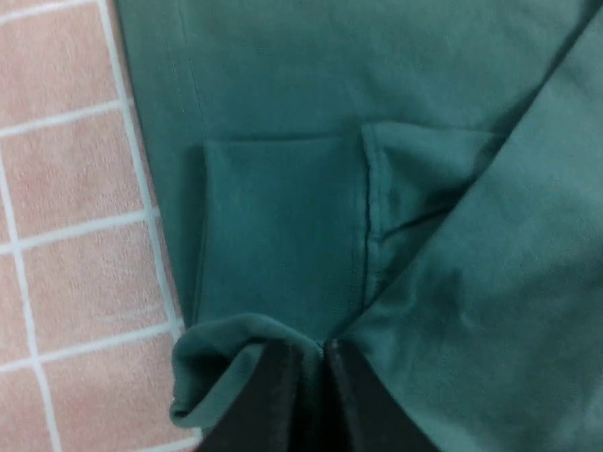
Query: How far is pixel x=10, y=178 away from the sleeve cuff located at x=282, y=231?
Result: Roughly 97mm in a straight line.
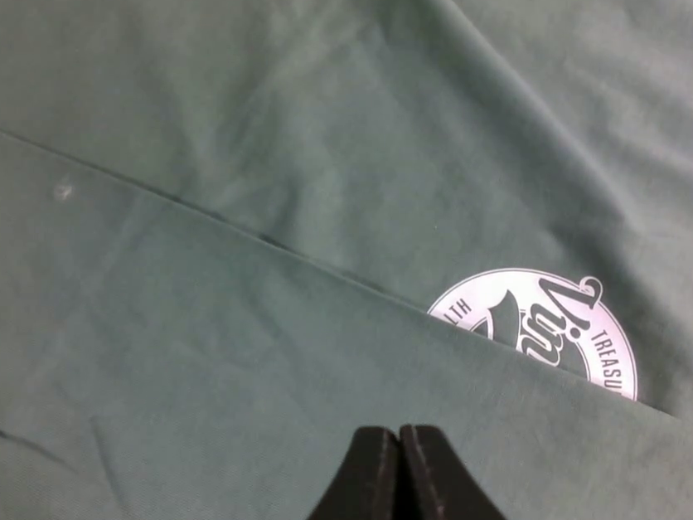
Query: How far is the logo located at x=541, y=326 away from pixel x=394, y=206?
Result: Roughly 72mm in a straight line.
